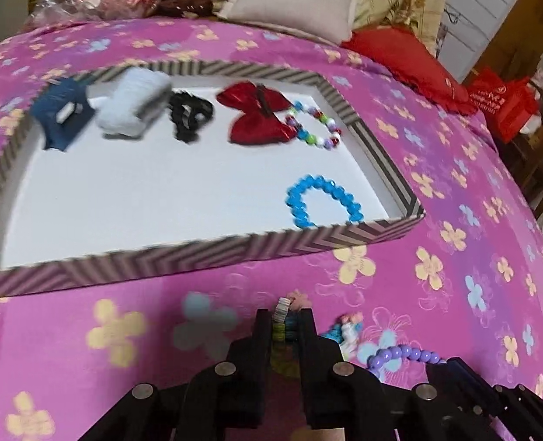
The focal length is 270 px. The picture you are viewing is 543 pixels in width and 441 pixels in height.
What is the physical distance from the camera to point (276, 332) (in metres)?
0.114

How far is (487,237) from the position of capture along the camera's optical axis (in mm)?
272

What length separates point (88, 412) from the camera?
90 mm

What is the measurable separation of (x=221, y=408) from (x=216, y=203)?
0.143m

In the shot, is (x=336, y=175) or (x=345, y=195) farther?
(x=336, y=175)

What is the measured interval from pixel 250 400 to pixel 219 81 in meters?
0.301

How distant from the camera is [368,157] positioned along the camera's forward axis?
0.245 meters

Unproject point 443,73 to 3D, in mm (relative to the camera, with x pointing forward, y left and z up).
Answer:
(538, -450, 415)

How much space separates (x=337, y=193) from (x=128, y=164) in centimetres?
17.1

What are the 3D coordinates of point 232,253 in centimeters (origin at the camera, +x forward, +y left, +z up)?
(14.5, 2.1, -1.8)

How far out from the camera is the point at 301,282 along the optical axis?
0.169m

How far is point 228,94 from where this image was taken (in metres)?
0.259

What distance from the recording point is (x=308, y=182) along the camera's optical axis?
0.695 ft

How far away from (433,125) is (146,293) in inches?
20.93

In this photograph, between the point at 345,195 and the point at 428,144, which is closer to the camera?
the point at 345,195

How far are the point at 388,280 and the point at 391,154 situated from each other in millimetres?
180

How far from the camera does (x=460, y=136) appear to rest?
18.12 inches

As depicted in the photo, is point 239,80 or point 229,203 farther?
point 239,80

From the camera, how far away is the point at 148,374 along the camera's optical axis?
0.373ft

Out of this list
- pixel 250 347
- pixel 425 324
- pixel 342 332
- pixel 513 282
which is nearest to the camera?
pixel 250 347

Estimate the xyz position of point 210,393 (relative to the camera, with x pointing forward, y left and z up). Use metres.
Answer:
(0.064, 0.018, -0.048)

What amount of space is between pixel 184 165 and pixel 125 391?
0.162m

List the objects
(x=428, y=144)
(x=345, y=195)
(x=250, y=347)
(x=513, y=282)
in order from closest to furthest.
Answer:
(x=250, y=347)
(x=345, y=195)
(x=513, y=282)
(x=428, y=144)
